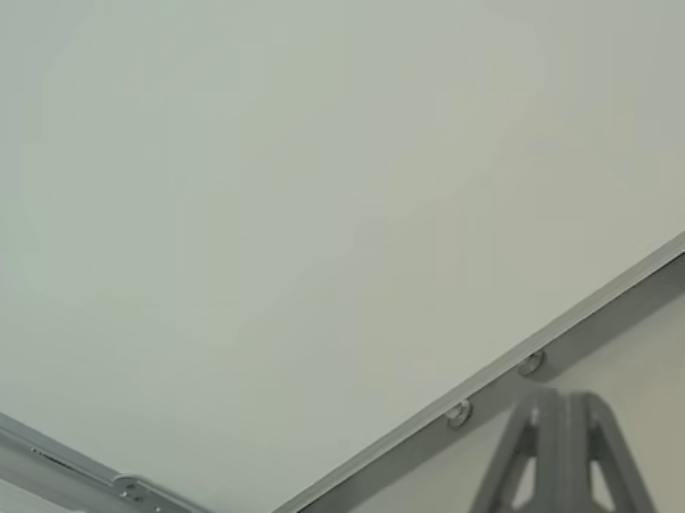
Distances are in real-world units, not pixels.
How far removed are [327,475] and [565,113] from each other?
49.1cm

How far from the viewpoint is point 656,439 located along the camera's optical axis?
62.5cm

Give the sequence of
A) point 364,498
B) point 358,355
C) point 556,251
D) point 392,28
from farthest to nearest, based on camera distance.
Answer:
1. point 364,498
2. point 358,355
3. point 556,251
4. point 392,28

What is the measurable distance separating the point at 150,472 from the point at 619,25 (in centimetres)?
66.6

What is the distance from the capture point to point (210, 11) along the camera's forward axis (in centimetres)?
59.6

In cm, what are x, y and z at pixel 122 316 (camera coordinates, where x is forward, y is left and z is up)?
(75.8, 19.5, -5.8)

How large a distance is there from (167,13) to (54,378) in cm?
38.8

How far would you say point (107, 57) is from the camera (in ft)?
2.04

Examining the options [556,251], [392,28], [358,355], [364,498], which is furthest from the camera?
[364,498]

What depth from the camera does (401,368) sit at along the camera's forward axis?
0.77 meters

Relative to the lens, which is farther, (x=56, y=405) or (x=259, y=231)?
(x=56, y=405)

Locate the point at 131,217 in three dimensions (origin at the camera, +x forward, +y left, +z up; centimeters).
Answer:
(69.8, 16.9, 2.9)

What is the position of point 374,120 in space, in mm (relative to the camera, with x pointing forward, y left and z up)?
(628, -28, 107)

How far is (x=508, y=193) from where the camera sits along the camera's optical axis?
0.65 m

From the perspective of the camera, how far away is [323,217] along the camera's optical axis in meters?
0.68

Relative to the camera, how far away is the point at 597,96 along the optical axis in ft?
1.95

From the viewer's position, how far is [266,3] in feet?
1.93

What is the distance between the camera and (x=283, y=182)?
666 millimetres

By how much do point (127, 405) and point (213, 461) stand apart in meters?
0.11

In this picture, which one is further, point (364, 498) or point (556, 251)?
point (364, 498)

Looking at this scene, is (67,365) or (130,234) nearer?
(130,234)

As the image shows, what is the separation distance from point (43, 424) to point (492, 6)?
60.8 cm

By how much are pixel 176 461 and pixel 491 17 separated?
57.3 centimetres
